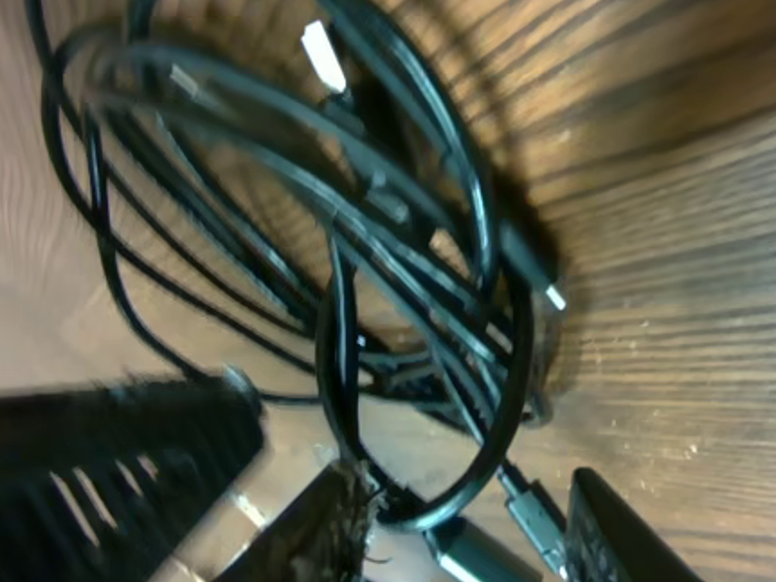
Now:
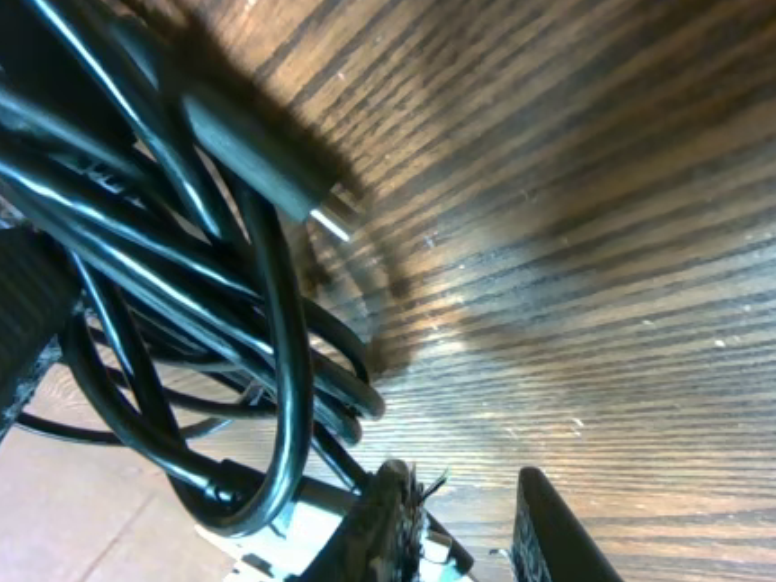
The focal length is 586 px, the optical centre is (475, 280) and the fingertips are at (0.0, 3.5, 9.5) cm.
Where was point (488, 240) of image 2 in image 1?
[677, 311]
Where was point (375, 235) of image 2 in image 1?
[579, 291]
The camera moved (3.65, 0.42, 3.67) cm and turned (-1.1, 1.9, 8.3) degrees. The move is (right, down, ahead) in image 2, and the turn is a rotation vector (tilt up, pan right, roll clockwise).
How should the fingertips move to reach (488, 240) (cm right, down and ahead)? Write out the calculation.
Same point in image 1: (677, 311)
Lens distortion: small
Without the rotation = (677, 311) rotated by (1.1, -1.9, -8.3) degrees = (657, 272)
Shift in x = 657 - 488 = 169 px
Pixels from centre = 657 - 475 = 182 px
Depth = (focal length * move right - pixels from centre * move ahead) / shift = (586 * 3.65 - 182 * 3.67) / 169 = (2138.9 - 667.94) / 169 = 1470.96 / 169 = 8.7 cm
Right of the camera = (x - centre x) * depth / focal length = (488 - 475) * 8.7 / 586 = 0.2 cm
Down from the camera = (y - centre y) * depth / focal length = (240 - 280) * 8.7 / 586 = -0.6 cm
Offset = (right, down, depth) - fingertips = (0.2, -0.6, 8.7) - (0.0, 3.5, 9.5) = (0.2, -4.1, -0.8) cm
Between the fingers? no
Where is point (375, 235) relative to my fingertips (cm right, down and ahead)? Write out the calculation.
Same point in image 1: (579, 291)
Lens distortion: small
Without the rotation = (579, 291) rotated by (1.1, -1.9, -8.3) degrees = (559, 266)
Shift in x = 559 - 375 = 184 px
Pixels from centre = 559 - 475 = 84 px
Depth = (focal length * move right - pixels from centre * move ahead) / shift = (586 * 3.65 - 84 * 3.67) / 184 = (2138.9 - 308.28) / 184 = 1830.62 / 184 = 9.9 cm
Right of the camera = (x - centre x) * depth / focal length = (375 - 475) * 9.9 / 586 = -1.7 cm
Down from the camera = (y - centre y) * depth / focal length = (235 - 280) * 9.9 / 586 = -0.8 cm
Offset = (right, down, depth) - fingertips = (-1.7, -0.8, 9.9) - (0.0, 3.5, 9.5) = (-1.7, -4.3, 0.4) cm
Between the fingers? no
